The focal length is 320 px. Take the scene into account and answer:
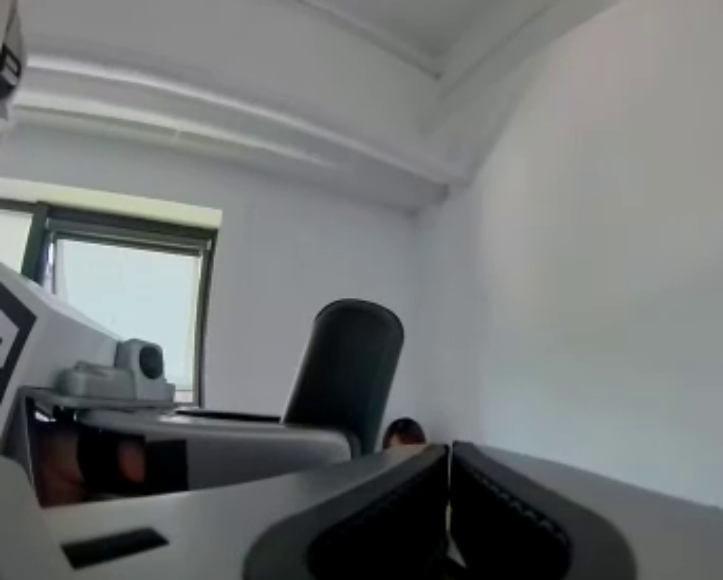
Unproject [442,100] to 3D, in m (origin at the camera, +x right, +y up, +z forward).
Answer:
(0.466, 1.231, 1.841)

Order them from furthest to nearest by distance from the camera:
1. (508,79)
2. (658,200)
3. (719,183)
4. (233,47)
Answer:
(233,47), (508,79), (658,200), (719,183)

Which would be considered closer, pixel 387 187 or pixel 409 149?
pixel 409 149

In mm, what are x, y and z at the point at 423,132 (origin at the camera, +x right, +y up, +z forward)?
(363, 1028, 1930)

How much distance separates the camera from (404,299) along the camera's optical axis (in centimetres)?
177.3

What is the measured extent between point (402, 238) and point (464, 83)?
101.6cm

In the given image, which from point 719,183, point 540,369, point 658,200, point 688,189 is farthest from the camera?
point 540,369

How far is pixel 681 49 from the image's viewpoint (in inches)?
20.91

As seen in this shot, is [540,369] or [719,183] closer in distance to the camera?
[719,183]

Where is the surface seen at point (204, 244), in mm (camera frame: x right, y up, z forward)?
(-805, 224, 1636)

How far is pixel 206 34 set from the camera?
1461mm

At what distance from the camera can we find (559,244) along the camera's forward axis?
0.98 metres

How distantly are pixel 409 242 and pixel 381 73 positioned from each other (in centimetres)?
115.5

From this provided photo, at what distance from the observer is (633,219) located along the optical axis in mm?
725

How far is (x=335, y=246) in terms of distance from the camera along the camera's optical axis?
5.434 ft

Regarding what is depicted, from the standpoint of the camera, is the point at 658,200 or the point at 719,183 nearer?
the point at 719,183

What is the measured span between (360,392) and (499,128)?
155.8 centimetres

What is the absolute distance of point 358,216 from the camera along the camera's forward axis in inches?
68.62

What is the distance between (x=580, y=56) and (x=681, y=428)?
141.6 centimetres

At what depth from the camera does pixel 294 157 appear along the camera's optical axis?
1.40 m

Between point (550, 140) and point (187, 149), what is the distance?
5.057ft

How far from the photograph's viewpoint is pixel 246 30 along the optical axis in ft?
5.11

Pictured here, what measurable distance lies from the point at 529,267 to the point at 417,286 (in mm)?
781
